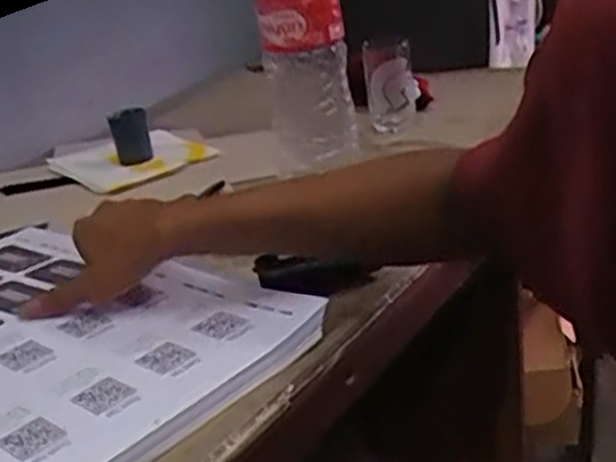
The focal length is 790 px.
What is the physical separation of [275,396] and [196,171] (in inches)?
21.61

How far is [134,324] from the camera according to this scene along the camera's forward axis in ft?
2.004

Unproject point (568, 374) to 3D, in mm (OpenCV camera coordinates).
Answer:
(391, 214, 1189)

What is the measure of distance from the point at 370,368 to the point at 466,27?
3.417ft

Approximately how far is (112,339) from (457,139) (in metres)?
0.770

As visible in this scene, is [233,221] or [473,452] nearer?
[233,221]

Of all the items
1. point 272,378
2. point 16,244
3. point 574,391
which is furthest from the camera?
point 574,391

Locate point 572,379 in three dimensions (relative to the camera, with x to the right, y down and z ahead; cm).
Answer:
(39.4, 22.2, 118.5)

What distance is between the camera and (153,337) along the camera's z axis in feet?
1.937

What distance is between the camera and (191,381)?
524 mm

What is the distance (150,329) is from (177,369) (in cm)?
7.0

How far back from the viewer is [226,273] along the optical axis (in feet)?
2.435

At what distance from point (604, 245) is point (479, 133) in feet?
3.059

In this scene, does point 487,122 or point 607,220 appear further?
point 487,122

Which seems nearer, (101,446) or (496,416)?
(101,446)

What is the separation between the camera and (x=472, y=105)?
1244 mm

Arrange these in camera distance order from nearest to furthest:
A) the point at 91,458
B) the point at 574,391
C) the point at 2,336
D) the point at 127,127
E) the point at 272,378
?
the point at 91,458
the point at 272,378
the point at 2,336
the point at 127,127
the point at 574,391

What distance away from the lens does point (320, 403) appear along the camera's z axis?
61.8cm

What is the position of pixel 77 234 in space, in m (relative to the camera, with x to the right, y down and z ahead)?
(-0.187, 0.003, 0.632)

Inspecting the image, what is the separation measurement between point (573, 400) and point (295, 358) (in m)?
0.768

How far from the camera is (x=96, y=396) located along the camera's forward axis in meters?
0.520

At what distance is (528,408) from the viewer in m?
1.144

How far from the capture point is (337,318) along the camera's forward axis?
609mm
